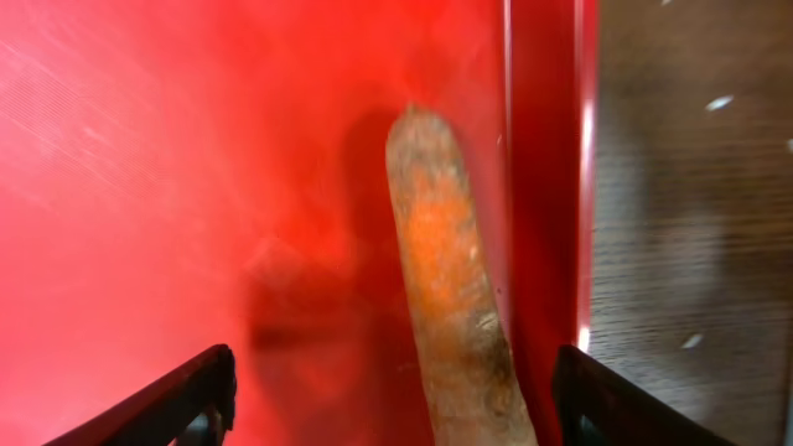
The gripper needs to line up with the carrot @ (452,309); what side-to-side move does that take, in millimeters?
right 14
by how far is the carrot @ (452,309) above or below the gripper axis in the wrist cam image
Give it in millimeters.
up 13
